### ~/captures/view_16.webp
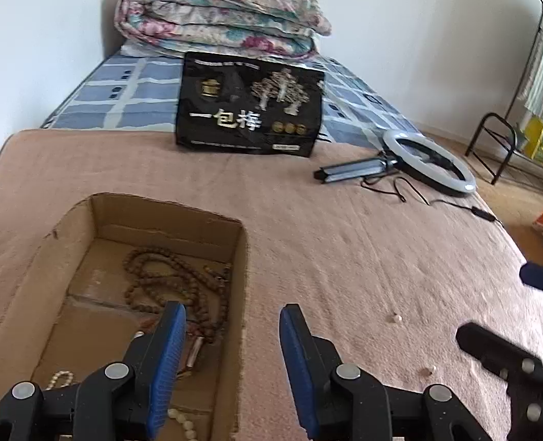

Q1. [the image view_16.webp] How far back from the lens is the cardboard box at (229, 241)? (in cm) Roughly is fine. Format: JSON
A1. {"value_cm": 31}

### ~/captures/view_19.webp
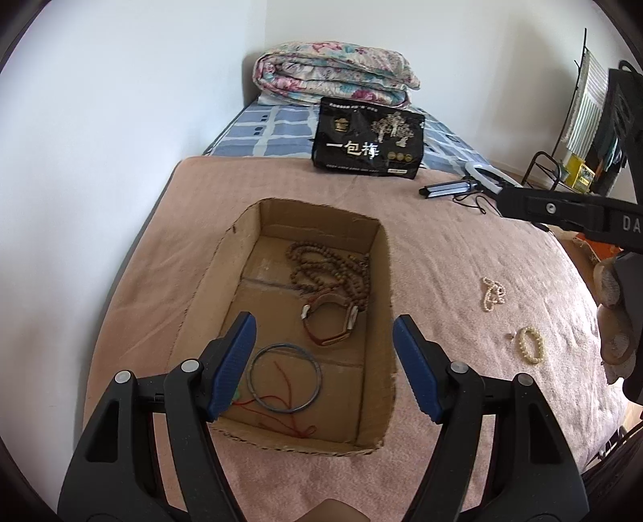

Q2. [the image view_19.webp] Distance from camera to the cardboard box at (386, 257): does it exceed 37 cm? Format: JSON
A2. {"value": false}

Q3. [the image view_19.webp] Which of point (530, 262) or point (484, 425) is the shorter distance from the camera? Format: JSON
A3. {"value": "point (484, 425)"}

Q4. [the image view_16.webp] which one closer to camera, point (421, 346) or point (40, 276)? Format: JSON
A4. {"value": "point (40, 276)"}

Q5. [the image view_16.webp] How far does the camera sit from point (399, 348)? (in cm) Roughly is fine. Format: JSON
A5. {"value_cm": 30}

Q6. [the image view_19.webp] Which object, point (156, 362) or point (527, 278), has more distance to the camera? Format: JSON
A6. {"value": "point (527, 278)"}

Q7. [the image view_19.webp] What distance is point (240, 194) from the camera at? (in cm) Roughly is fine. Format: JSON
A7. {"value_cm": 41}

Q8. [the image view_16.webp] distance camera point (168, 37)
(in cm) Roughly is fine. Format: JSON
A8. {"value_cm": 88}

